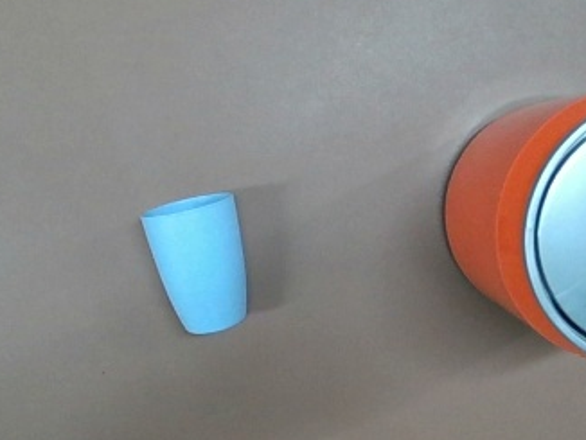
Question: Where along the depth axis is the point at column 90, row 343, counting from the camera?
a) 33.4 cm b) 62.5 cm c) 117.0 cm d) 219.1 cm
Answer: b

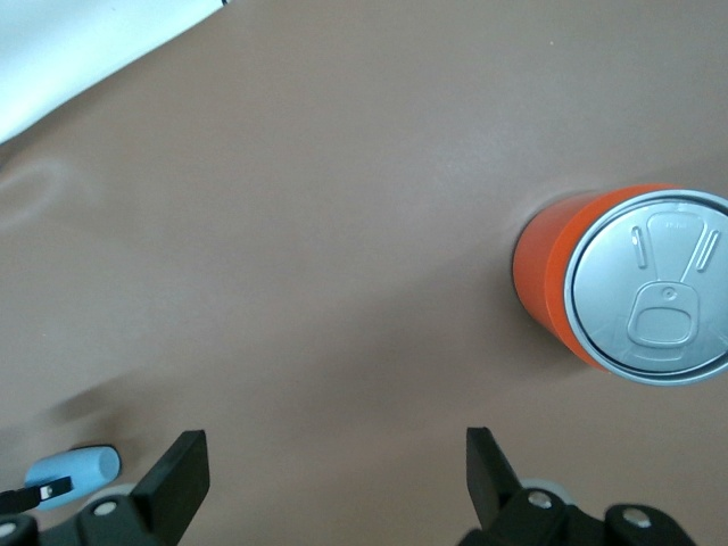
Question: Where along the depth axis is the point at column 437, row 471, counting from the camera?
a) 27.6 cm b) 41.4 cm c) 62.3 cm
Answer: c

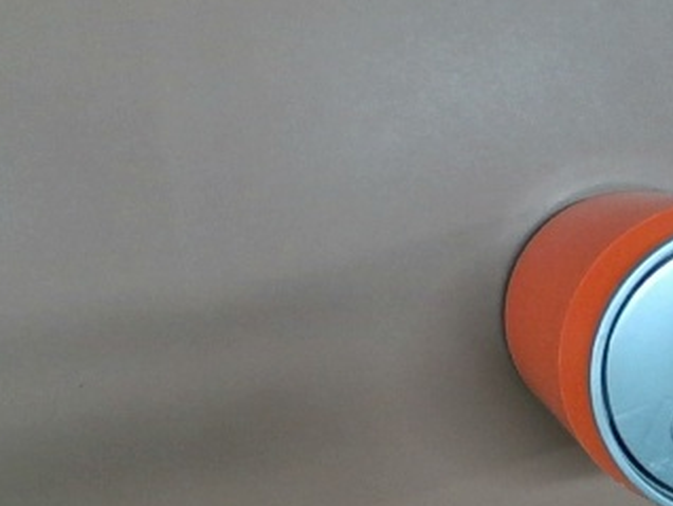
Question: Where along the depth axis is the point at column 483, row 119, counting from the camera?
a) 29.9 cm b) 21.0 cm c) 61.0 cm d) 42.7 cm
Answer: c

